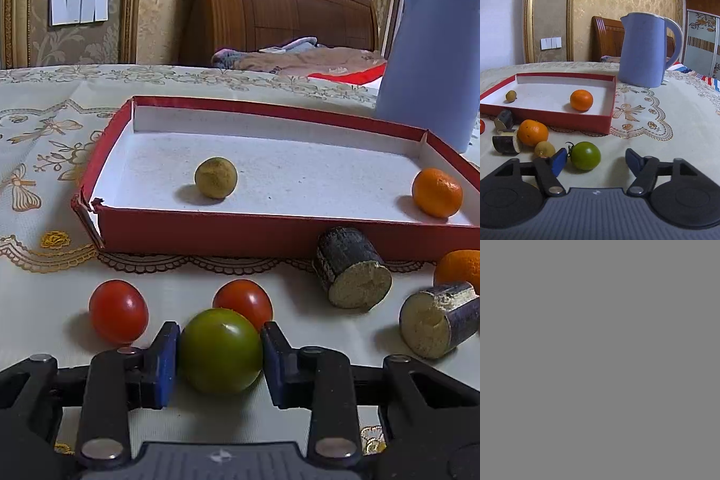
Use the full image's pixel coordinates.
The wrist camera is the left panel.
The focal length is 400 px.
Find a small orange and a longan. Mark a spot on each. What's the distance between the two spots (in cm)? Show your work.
Small orange: pixel (437, 193), depth: about 27.5 cm
Longan: pixel (216, 178), depth: about 25.9 cm
Difference in the image plane: about 17.2 cm
Depth difference = 27.5 - 25.9 = 1.6 cm
Distance = sqrt(difference in the image plane^2 + depth difference^2) = sqrt(17.2^2 + 1.6^2) = 17.3 cm
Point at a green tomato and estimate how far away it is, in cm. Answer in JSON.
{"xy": [219, 354], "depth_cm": 13.0}
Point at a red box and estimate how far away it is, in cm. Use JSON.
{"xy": [309, 237], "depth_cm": 21.0}
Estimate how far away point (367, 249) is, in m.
0.193
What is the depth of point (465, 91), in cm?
41.7
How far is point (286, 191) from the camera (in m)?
0.294
